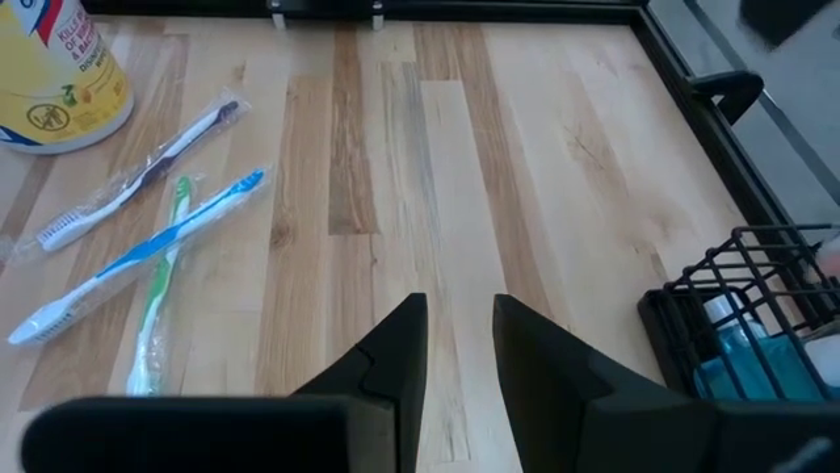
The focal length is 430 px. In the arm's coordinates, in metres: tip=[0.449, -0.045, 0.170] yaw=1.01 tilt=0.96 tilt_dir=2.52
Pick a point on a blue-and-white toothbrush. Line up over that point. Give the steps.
Blue-and-white toothbrush: pixel (54, 317)
Spot straight below the gripper: (414, 436)
Error right in the picture ~ -0.224 m
Error up in the picture ~ 0.060 m
Picture right, in the arm's axes = (cos(yaw), sin(yaw)) = (cos(1.01), sin(1.01)) = (0.532, 0.847)
Picture up, in the arm's axes = (-sin(yaw), cos(yaw)) = (-0.847, 0.532)
Move = error right * picture right + error up * picture up = -0.224 * (0.532, 0.847) + 0.060 * (-0.847, 0.532) = (-0.170, -0.158) m
New position = tip + move = (0.449, -0.045) + (-0.170, -0.158) = (0.279, -0.203) m
Length of the move = sqrt((-0.170)**2 + (-0.158)**2) = 0.232 m
Lined up already (within 0.02 m)? 0.232 >= 0.02, so no
